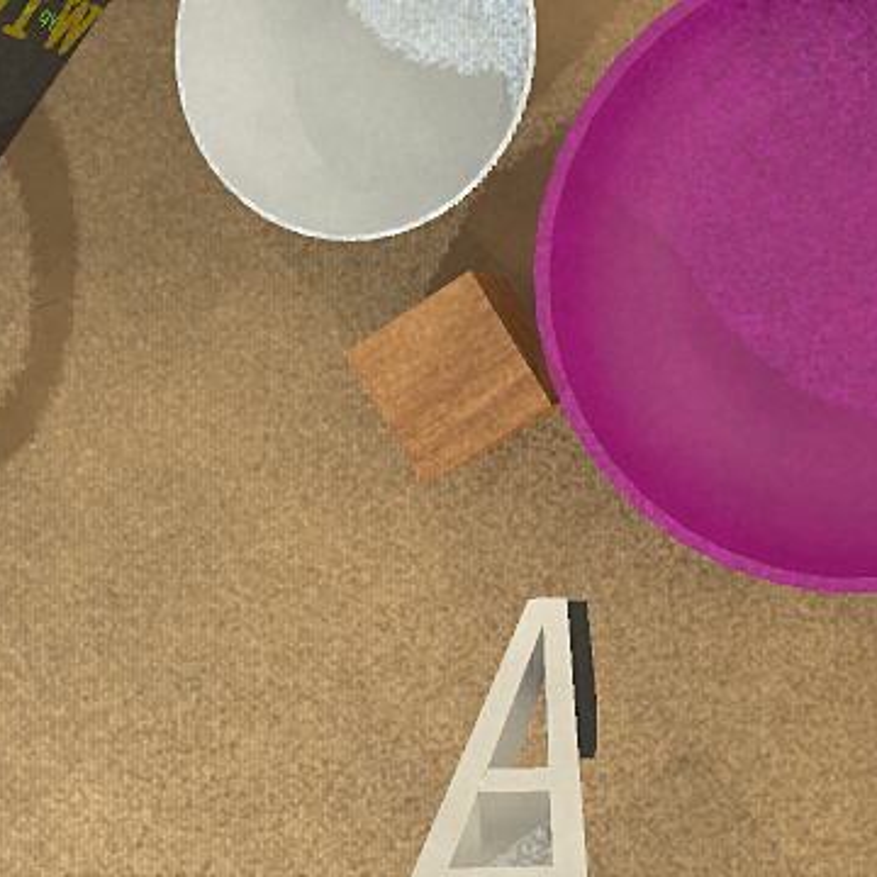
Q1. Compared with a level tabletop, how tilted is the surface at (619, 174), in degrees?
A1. 47

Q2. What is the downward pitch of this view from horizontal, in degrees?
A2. 72

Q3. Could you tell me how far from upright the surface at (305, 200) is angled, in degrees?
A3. 23

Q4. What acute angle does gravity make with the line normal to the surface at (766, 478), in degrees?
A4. 35

